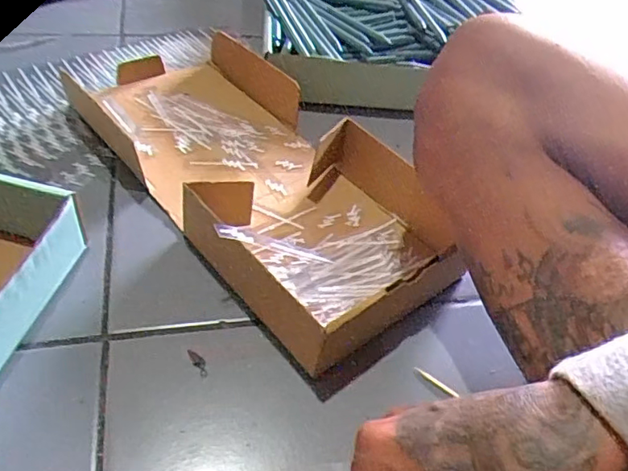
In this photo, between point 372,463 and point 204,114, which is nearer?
point 372,463

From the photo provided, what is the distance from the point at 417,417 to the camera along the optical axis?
0.751 ft

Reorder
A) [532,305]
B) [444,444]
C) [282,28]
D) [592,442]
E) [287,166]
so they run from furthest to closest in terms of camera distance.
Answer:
[282,28]
[287,166]
[532,305]
[444,444]
[592,442]

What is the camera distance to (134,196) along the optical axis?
45.3 cm

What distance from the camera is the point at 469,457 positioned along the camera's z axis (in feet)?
0.668

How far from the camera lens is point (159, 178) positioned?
46.9cm

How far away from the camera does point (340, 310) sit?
398 millimetres

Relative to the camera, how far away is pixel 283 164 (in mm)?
502

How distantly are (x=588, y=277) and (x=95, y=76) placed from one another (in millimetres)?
479

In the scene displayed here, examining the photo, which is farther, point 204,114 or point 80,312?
point 204,114

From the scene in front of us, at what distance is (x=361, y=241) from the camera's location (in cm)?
44.4

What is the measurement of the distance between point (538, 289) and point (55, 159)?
38.5cm

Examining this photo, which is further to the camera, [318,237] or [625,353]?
[318,237]

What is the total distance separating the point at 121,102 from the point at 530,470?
46.3 cm

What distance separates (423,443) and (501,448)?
0.030 metres

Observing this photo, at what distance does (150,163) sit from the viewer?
0.476m

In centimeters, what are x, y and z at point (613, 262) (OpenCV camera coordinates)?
(15.3, 1.4, 29.4)

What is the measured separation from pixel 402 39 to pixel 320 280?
339mm

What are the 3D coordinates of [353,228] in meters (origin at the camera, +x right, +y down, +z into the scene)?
(0.032, -0.006, 0.460)

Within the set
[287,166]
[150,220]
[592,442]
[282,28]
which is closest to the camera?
[592,442]

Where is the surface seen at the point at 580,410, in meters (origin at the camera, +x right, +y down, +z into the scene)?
(0.091, 0.059, 0.195)

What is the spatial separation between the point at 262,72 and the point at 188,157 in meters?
0.113

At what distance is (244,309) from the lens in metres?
0.393
